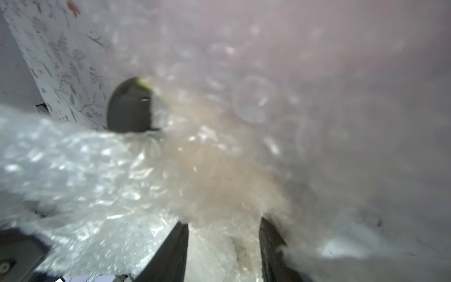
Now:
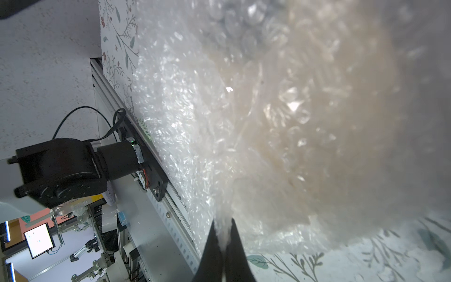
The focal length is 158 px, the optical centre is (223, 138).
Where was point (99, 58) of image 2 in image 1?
[45, 103]
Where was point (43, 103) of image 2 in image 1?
out of view
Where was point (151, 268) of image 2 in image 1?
out of view
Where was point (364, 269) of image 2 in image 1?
out of view
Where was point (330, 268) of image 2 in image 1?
out of view
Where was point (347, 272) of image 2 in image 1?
out of view
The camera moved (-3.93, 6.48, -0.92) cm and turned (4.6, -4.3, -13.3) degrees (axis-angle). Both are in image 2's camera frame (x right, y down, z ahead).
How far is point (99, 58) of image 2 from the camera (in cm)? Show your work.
Same point in image 1: (45, 103)
Lens distortion: small, but non-square pixels can throw off triangulation
Depth ≈ 45.5 cm
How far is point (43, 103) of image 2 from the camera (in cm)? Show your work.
Same point in image 1: out of view, so can't triangulate
Depth ≈ 42.8 cm
